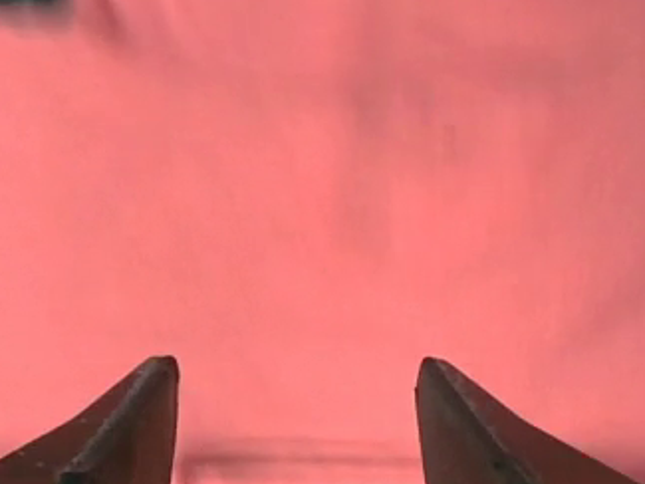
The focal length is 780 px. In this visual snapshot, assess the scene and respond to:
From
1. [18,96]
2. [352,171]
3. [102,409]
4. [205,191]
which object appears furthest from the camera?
[18,96]

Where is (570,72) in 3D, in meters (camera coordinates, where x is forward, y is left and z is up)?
(0.241, -0.076, 0.052)

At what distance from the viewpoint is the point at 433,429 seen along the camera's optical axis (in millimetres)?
135

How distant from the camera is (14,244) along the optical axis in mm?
324

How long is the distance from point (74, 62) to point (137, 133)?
40 mm

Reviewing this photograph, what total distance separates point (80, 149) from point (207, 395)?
11.0cm

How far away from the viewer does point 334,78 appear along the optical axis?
267mm

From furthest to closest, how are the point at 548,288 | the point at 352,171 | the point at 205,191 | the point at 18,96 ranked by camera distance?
the point at 18,96 → the point at 205,191 → the point at 352,171 → the point at 548,288

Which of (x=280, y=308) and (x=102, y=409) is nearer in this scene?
(x=102, y=409)

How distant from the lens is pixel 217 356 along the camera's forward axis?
29.4 cm

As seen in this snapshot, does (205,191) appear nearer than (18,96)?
Yes

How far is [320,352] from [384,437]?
0.038 meters

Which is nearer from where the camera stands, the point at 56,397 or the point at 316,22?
the point at 316,22

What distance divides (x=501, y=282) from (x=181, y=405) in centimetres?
13.2

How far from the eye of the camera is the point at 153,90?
294 mm

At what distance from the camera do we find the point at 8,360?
0.329 m

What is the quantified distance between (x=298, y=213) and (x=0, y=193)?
0.136 m

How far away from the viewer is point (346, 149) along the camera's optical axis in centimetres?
26.9

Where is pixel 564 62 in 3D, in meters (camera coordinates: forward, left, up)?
(0.242, -0.074, 0.055)

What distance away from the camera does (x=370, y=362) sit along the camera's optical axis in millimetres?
272

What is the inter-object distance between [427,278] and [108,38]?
0.152 metres

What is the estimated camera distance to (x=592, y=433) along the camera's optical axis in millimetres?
247

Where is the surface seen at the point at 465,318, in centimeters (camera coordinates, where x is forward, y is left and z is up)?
(25.9, -4.7, -2.6)
